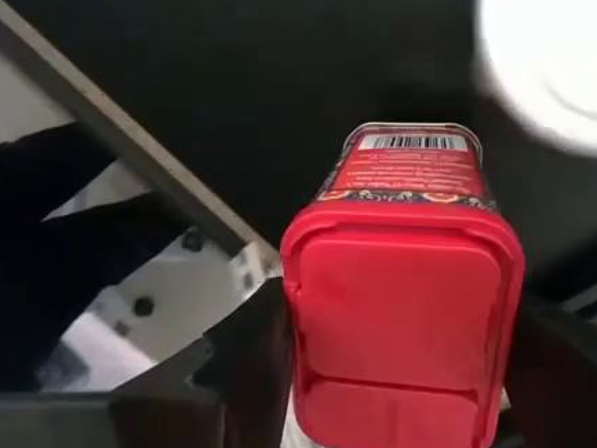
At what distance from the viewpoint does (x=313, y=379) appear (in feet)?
0.32

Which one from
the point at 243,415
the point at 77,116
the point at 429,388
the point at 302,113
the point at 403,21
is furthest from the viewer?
the point at 77,116

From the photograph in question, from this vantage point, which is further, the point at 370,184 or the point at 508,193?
the point at 508,193

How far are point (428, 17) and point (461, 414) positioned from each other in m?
0.14

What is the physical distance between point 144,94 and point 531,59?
19.2 centimetres

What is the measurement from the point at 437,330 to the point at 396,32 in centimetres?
13.2

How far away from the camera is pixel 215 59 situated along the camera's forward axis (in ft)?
0.67

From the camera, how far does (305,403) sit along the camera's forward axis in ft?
0.32

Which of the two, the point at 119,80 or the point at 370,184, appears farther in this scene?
the point at 119,80

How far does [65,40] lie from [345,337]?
205 millimetres

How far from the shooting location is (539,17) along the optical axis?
67mm

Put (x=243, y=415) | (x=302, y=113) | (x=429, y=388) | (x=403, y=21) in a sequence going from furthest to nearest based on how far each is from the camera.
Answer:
(x=302, y=113) > (x=403, y=21) > (x=429, y=388) > (x=243, y=415)

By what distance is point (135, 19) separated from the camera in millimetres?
205

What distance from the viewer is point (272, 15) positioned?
186 millimetres

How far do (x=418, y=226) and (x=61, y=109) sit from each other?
22.2 centimetres

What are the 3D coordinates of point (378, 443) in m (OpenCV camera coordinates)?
(0.018, 0.049, 0.099)

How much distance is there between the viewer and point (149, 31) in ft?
0.67

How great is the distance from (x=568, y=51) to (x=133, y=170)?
0.726ft

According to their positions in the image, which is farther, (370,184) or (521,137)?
(521,137)

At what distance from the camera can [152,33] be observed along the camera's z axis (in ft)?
0.67

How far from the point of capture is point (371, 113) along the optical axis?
0.19 meters

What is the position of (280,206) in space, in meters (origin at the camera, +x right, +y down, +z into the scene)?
(-0.008, -0.009, 0.233)

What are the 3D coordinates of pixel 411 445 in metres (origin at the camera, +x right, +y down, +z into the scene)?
(0.025, 0.049, 0.097)
